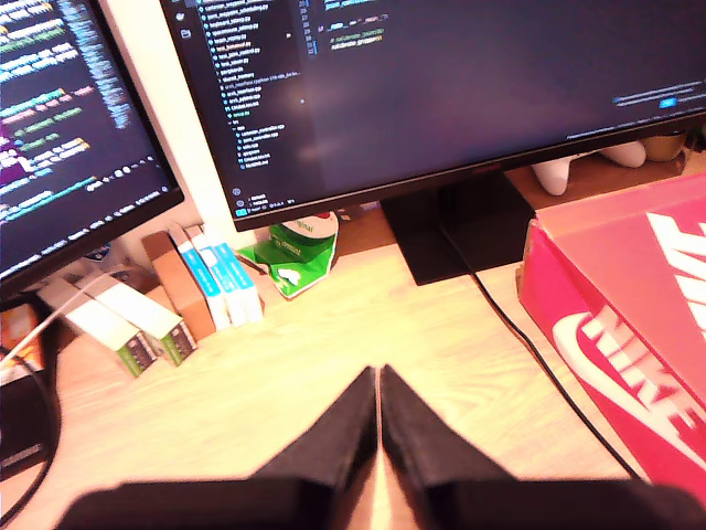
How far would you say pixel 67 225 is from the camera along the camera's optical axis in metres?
0.474

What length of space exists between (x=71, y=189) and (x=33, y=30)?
13.4 cm

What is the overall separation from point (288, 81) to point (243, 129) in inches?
2.40

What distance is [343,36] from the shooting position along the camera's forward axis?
0.433 metres

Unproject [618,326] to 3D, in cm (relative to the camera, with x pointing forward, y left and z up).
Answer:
(39.8, -20.1, -4.1)

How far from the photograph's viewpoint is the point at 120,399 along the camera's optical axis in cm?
51.4

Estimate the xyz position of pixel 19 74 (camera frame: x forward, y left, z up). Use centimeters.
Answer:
(39.9, 27.7, 16.1)

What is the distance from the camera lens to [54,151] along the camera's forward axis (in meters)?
0.441

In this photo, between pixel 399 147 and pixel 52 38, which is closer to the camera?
pixel 52 38

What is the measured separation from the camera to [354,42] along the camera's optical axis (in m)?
0.438

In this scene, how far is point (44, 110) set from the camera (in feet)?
1.387

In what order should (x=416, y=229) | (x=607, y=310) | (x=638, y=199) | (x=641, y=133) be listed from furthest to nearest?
(x=416, y=229) > (x=641, y=133) > (x=638, y=199) > (x=607, y=310)

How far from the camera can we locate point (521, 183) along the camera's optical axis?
0.707m

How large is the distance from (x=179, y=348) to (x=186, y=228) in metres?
0.178

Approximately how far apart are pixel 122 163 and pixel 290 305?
9.03 inches

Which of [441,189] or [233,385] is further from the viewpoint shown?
[441,189]

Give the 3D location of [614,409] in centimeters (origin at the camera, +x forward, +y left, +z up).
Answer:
(42.8, -21.3, -11.5)

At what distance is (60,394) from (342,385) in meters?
0.299

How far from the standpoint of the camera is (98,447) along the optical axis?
1.560 feet

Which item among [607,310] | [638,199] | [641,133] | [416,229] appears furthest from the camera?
[416,229]

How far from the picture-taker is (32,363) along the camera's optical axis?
51.8cm

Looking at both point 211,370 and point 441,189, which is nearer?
point 211,370

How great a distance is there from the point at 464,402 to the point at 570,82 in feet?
1.100
